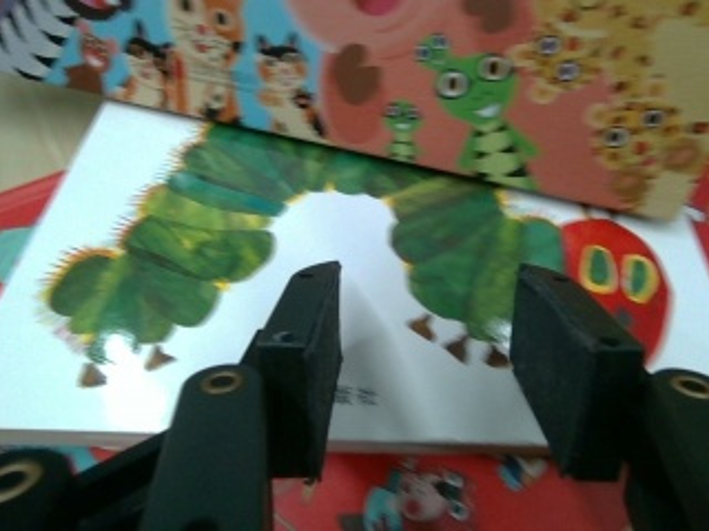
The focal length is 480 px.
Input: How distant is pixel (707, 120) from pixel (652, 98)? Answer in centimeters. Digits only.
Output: 1.2
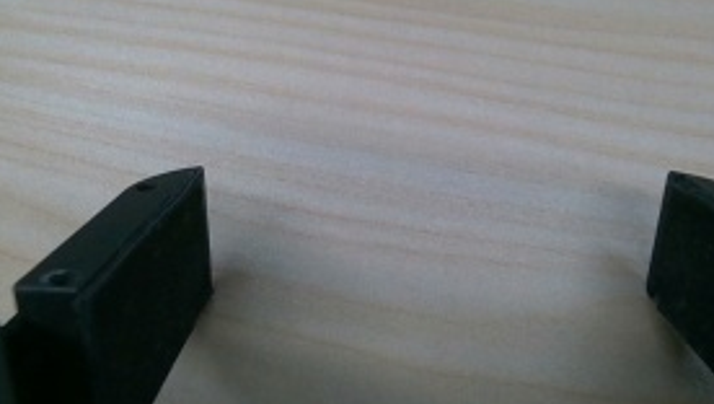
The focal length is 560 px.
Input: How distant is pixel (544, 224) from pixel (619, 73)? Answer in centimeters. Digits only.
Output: 4.2
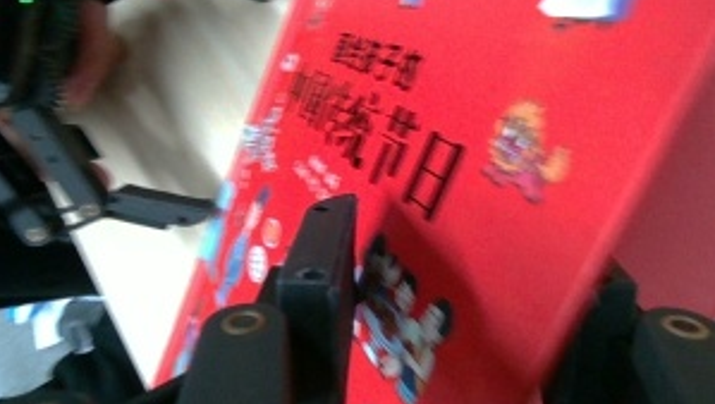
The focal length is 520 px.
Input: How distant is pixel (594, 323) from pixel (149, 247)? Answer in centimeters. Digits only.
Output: 23.8
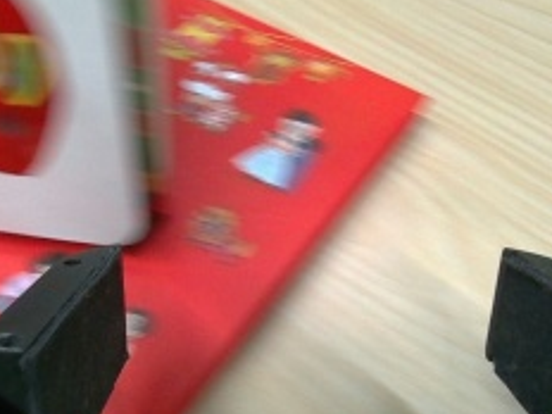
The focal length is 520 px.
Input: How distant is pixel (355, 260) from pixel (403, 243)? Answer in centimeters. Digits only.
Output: 1.5
